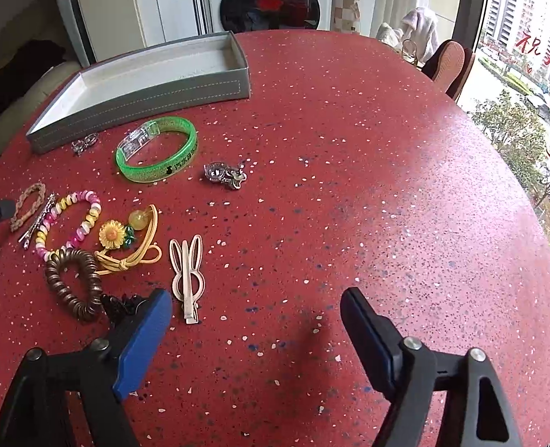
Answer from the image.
[request] What's nearer the camera in this picture, the silver charm near (225, 174) or point (381, 62)? Use a full sentence.
[reply] When the silver charm near (225, 174) and point (381, 62) are compared by distance to the camera, the closer is the silver charm near (225, 174).
[request] The cream rabbit-ear clip near (188, 273) and the silver brooch near (84, 145): which one is nearer to the camera? Use a full sentence.
[reply] Of the cream rabbit-ear clip near (188, 273) and the silver brooch near (84, 145), the shallower in depth is the cream rabbit-ear clip.
[request] How far away from the viewer does point (453, 106) sit? A rough figure will do. Use a full sentence.
[reply] The distance between the lens and point (453, 106) is 28 cm.
[request] Looking at this photo, is point (194, 110) or point (157, 409) farther from where the picture was taken? Use a full sentence.
[reply] Between point (194, 110) and point (157, 409), the object deeper in the scene is point (194, 110).
[request] From the camera, how far is point (311, 249)? A rough figure will do. Use a full sentence.
[reply] Point (311, 249) sits 16 cm from the camera.
[request] Tell me how far it is between the silver brooch near (84, 145) and the cream rabbit-ear clip near (188, 273). A rough figure will do. Use a full sentence.
[reply] The vector from the silver brooch near (84, 145) to the cream rabbit-ear clip near (188, 273) has a length of 21 cm.
[request] What's the camera's distance to point (281, 21)? A rough figure will do. Use a full sentence.
[reply] The estimated depth of point (281, 21) from the camera is 100 cm.
